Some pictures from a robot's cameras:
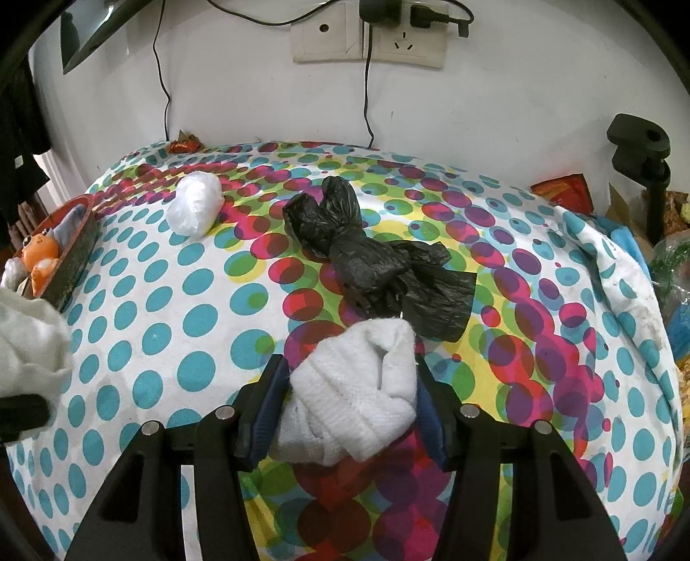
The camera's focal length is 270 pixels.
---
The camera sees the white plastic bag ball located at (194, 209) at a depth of 0.173 m.
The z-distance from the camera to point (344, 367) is 0.091 m.
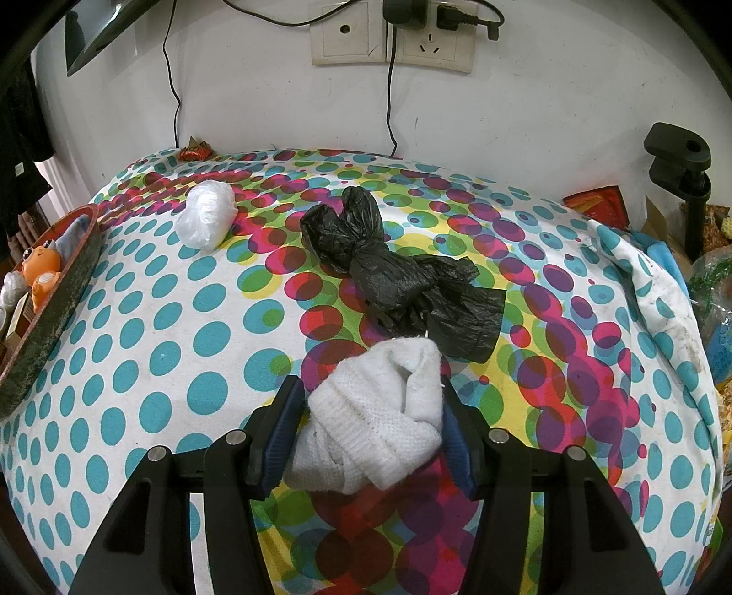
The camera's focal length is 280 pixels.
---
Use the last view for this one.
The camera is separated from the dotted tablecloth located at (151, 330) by 0.146 m.
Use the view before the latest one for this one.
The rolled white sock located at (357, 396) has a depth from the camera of 0.085 m.
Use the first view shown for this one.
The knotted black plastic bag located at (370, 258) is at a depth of 0.126 m.
